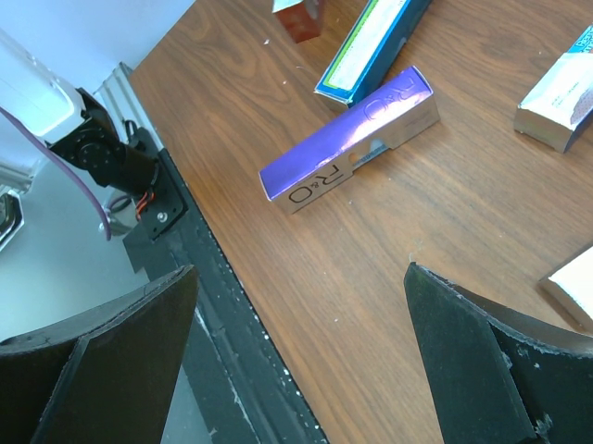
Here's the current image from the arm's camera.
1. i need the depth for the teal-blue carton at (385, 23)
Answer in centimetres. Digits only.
37.9
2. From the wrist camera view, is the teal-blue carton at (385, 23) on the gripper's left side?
No
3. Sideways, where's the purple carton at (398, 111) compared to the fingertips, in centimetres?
8.9 right
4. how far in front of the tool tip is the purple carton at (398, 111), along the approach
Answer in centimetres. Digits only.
21.5
